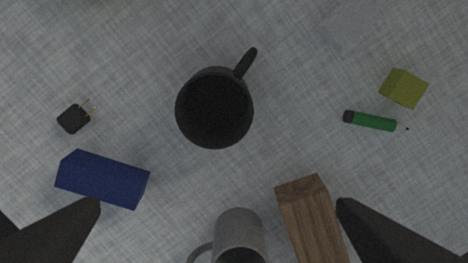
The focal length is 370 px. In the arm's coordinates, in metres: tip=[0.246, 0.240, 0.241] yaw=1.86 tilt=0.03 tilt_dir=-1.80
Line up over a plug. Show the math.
Plug: at (74, 118)
Spot straight below the gripper: (227, 93)
Gap right in the image ≈ -0.183 m
Gap up in the image ≈ -0.032 m
Image right, in the arm's axes = (cos(yaw), sin(yaw)) = (cos(1.86), sin(1.86)) = (-0.285, 0.958)
Image up, in the arm's axes = (-sin(yaw), cos(yaw)) = (-0.958, -0.285)
Move = gap right · image right + gap up · image up = -0.183 · (-0.285, 0.958) + (-0.032) · (-0.958, -0.285) = (0.083, -0.166) m
Target = tip + move = (0.246, 0.240) + (0.083, -0.166) = (0.329, 0.074) m
Distance to move = √(0.083² + (-0.166)²) = 0.186 m
Lined up to begin with (within 0.02 m)? 0.186 ≥ 0.02, so no
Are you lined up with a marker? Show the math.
Marker: at (372, 121)
Spot straight below the gripper: (227, 93)
Gap right in the image ≈ 0.180 m
Gap up in the image ≈ -0.030 m
Image right, in the arm's axes = (cos(yaw), sin(yaw)) = (cos(1.86), sin(1.86)) = (-0.285, 0.958)
Image up, in the arm's axes = (-sin(yaw), cos(yaw)) = (-0.958, -0.285)
Move = gap right · image right + gap up · image up = 0.180 · (-0.285, 0.958) + (-0.030) · (-0.958, -0.285) = (-0.023, 0.181) m
Target = tip + move = (0.246, 0.240) + (-0.023, 0.181) = (0.223, 0.421) m
Distance to move = √((-0.023)² + 0.181²) = 0.182 m
Lined up (within 0.02 m)? 0.182 ≥ 0.02, so no
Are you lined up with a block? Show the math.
Block: at (102, 179)
Spot straight below the gripper: (227, 93)
Gap right in the image ≈ -0.145 m
Gap up in the image ≈ -0.098 m
Image right, in the arm's axes = (cos(yaw), sin(yaw)) = (cos(1.86), sin(1.86)) = (-0.285, 0.958)
Image up, in the arm's axes = (-sin(yaw), cos(yaw)) = (-0.958, -0.285)
Move = gap right · image right + gap up · image up = -0.145 · (-0.285, 0.958) + (-0.098) · (-0.958, -0.285) = (0.135, -0.111) m
Target = tip + move = (0.246, 0.240) + (0.135, -0.111) = (0.381, 0.129) m
Distance to move = √(0.135² + (-0.111)²) = 0.175 m
Lined up (within 0.02 m)? 0.175 ≥ 0.02, so no
